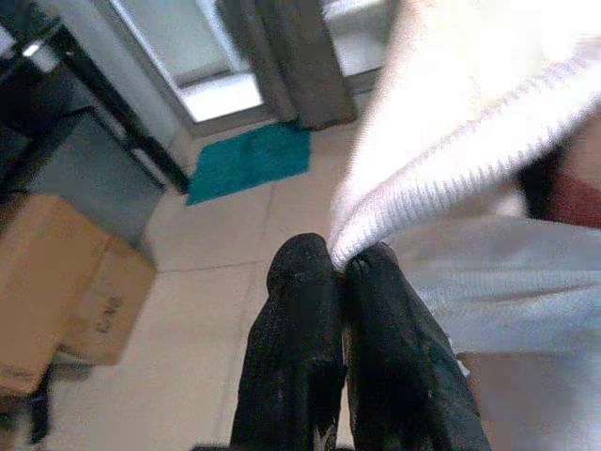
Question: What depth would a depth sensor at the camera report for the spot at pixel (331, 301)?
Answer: 0.068 m.

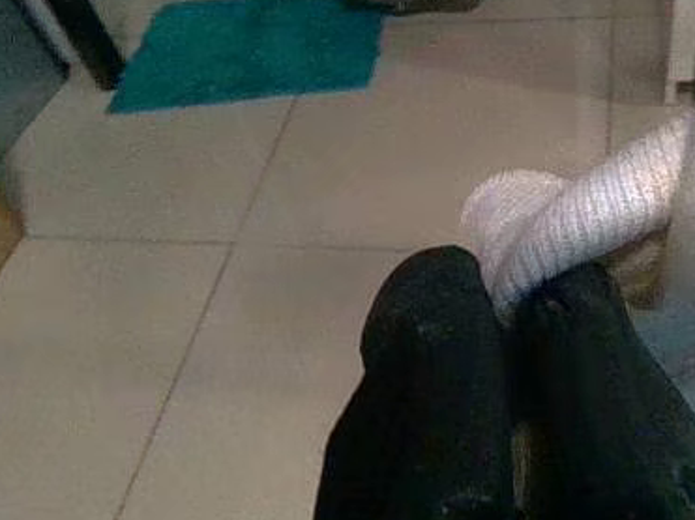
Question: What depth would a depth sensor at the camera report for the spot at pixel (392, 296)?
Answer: 0.081 m.

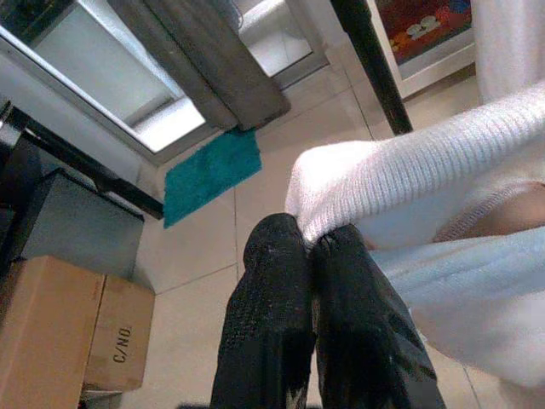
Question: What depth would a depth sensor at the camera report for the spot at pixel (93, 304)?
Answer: 1.002 m.

